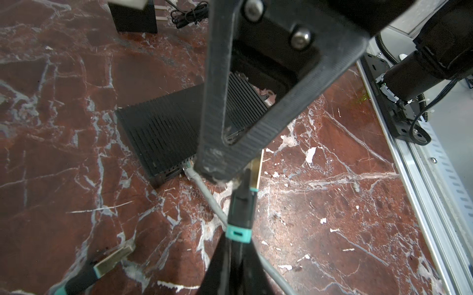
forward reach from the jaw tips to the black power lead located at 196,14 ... 22.4 cm
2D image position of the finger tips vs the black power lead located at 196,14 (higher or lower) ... lower
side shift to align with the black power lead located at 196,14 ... 5.1 cm left
